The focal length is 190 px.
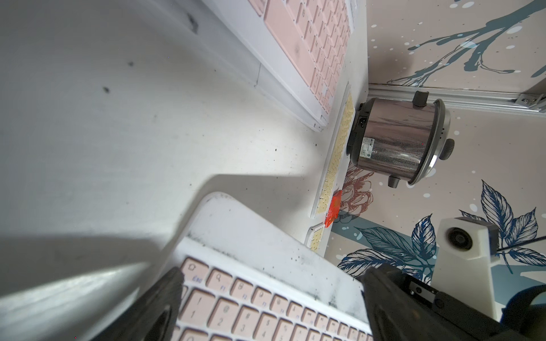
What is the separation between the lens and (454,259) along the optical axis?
7.50 inches

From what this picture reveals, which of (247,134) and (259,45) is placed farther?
(247,134)

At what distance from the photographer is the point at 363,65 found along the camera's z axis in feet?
1.453

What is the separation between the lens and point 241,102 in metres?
0.116

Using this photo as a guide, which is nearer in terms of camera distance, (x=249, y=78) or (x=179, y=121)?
(x=179, y=121)

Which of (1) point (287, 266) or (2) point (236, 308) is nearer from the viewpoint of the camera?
(2) point (236, 308)

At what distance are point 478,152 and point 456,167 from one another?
65 mm

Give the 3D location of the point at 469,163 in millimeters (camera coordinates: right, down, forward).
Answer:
(577, -9, 560)

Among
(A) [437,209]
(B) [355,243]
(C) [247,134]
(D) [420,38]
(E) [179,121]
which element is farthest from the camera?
(B) [355,243]

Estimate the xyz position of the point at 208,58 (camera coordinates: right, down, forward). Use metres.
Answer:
(-0.029, -0.047, 0.089)

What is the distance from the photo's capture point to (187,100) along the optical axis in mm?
85

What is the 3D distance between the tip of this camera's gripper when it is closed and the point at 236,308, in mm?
32

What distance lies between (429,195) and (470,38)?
39.4cm

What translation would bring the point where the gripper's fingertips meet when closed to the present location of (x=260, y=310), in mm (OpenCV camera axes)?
(-7, 31, 22)

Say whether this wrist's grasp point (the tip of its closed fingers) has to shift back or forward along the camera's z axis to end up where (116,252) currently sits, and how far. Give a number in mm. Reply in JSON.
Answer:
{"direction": "back", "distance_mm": 20}

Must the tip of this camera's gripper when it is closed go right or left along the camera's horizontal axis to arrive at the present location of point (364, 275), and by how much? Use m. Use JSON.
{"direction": "right", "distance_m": 0.046}

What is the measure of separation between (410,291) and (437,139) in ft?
1.076

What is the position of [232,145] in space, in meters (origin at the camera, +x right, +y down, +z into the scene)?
(-0.024, -0.012, 0.118)

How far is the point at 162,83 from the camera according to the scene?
0.074 metres

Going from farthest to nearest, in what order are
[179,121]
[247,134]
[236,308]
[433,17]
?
[433,17], [247,134], [236,308], [179,121]

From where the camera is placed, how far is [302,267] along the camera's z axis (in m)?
0.139

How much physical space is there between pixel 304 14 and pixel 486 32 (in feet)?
1.620

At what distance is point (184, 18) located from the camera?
0.073 meters

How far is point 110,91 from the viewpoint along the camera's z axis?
62 mm

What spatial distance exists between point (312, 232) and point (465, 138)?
22.50 inches

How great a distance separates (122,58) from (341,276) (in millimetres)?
205

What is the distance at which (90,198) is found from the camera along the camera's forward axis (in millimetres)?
64
